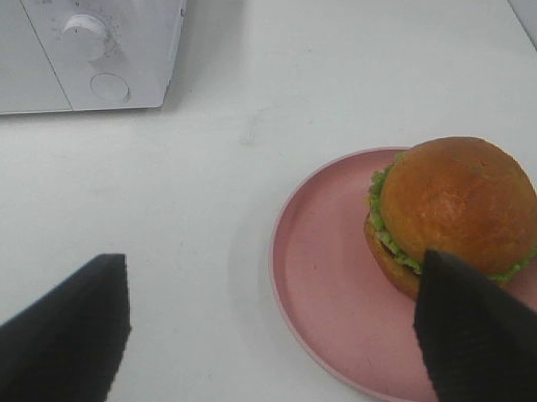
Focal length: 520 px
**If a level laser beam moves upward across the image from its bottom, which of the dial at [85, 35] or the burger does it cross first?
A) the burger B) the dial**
A

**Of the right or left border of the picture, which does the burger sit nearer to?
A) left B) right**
B

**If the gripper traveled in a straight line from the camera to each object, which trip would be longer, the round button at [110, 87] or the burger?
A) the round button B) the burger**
A

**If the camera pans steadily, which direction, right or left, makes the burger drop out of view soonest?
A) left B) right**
A

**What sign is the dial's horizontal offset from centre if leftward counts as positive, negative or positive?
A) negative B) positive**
B

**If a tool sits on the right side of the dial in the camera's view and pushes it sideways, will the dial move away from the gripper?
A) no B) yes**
B

